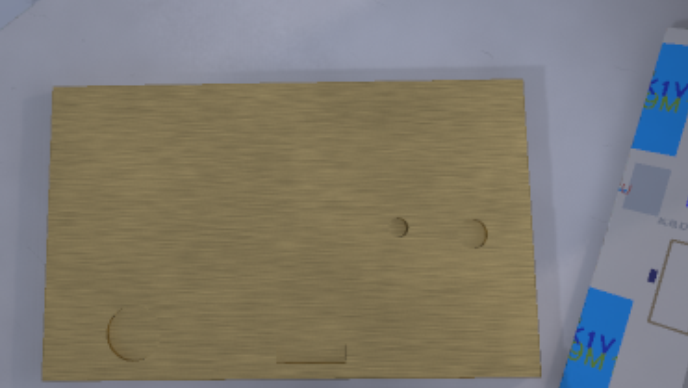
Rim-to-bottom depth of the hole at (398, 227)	6 millimetres
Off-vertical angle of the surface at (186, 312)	90 deg
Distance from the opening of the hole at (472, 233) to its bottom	4 millimetres
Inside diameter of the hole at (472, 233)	12 millimetres
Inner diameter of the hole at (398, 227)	8 millimetres
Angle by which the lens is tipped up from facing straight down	6 deg
